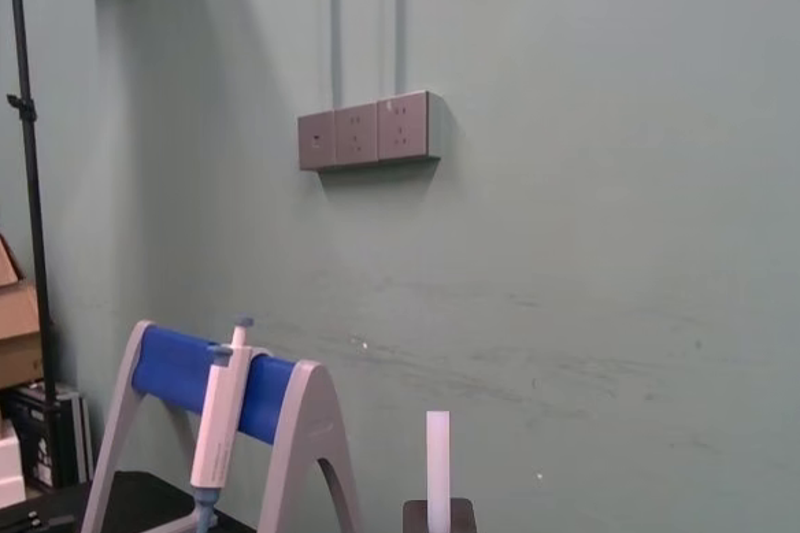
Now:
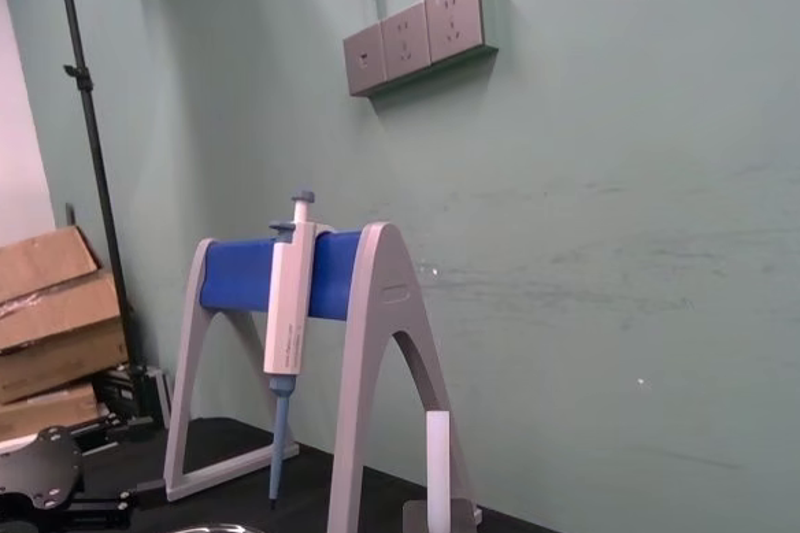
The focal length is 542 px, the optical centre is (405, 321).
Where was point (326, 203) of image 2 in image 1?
[266, 266]
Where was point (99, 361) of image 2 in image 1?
[10, 377]
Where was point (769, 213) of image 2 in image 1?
[653, 350]
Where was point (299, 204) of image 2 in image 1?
[238, 328]
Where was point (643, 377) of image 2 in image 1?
[540, 472]
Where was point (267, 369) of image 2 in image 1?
[194, 482]
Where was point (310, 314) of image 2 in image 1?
[239, 429]
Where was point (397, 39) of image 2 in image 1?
[349, 130]
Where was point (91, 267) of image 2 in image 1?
[11, 279]
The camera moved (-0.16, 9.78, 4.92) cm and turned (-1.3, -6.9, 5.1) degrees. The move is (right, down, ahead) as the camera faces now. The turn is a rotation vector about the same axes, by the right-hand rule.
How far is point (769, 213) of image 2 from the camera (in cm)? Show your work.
Same point in image 1: (653, 350)
Lens distortion: small
With the camera's turn undone = (653, 350) rotated by (1.3, 6.9, -5.1) degrees = (738, 313)
Parallax in y = 313 - 213 = 100 px
Pixels from centre = 313 - 321 = -8 px
Depth = (focal length · move down - pixels from centre · move ahead) / parallax = (542 · 9.78 - (-8) · 4.92) / 100 = (5300.76 - (-39.36)) / 100 = 5340.12 / 100 = 53.4 cm
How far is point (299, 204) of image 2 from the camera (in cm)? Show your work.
Same point in image 1: (238, 328)
Lens distortion: small
With the camera's turn undone = (238, 328) rotated by (1.3, 6.9, -5.1) degrees = (308, 327)
Parallax in y = 327 - 204 = 123 px
Pixels from centre = 327 - 321 = 6 px
Depth = (focal length · move down - pixels from centre · move ahead) / parallax = (542 · 9.78 - 6 · 4.92) / 123 = (5300.76 - 29.52) / 123 = 5271.24 / 123 = 42.9 cm
